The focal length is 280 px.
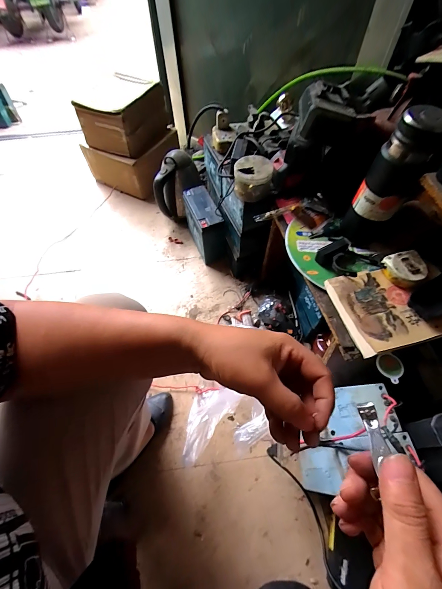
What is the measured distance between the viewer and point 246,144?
68.5 cm

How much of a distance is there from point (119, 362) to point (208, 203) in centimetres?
64.6

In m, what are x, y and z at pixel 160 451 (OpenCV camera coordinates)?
(-0.140, 0.363, 0.643)

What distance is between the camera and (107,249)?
980 mm

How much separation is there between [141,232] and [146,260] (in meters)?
0.13

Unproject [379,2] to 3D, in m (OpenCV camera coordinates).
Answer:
(0.317, -0.586, 0.557)

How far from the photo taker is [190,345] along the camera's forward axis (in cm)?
24.5

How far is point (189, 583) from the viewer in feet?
1.71

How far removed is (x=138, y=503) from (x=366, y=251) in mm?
720

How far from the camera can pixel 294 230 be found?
1.944 ft

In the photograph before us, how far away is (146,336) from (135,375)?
0.05m

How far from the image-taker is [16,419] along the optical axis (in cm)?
32.3

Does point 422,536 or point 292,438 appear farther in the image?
point 292,438

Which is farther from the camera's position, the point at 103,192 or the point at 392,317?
the point at 103,192

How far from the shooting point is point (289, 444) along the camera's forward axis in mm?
243

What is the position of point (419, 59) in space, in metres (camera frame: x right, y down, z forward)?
(0.373, -0.442, 0.522)

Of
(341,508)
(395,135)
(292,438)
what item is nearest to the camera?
(341,508)

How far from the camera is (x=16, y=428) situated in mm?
323

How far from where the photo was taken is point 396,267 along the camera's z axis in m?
0.50

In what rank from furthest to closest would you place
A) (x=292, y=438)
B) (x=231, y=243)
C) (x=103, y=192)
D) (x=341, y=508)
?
(x=103, y=192), (x=231, y=243), (x=292, y=438), (x=341, y=508)

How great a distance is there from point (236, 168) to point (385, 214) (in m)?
0.32

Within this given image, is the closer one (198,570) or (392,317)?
(392,317)

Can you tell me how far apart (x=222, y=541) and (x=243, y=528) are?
0.05 meters
